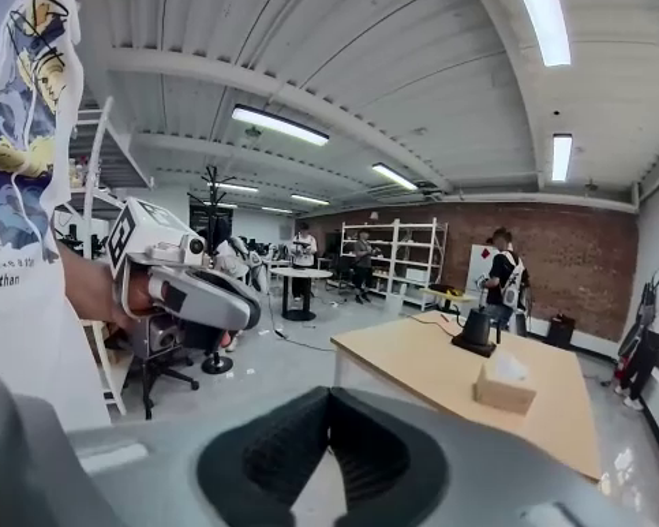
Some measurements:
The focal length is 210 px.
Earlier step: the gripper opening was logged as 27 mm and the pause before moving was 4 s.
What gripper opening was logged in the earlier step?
The logged gripper opening was 27 mm.
Please identify which of the spot at x=485, y=227 and the tissue box located at x=506, y=385 is nearest the camera. Reply in plain English.
That's the tissue box located at x=506, y=385.
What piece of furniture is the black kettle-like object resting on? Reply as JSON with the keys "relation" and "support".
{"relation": "on", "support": "wooden table"}
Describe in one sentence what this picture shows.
A wide-angle view from a gripper shows a workshop-like room with a brick wall, white shelves, tables and several people, while someone's arm with a second gripper device reaches in from the left.
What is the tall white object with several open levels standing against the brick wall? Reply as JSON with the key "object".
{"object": "shelving unit"}
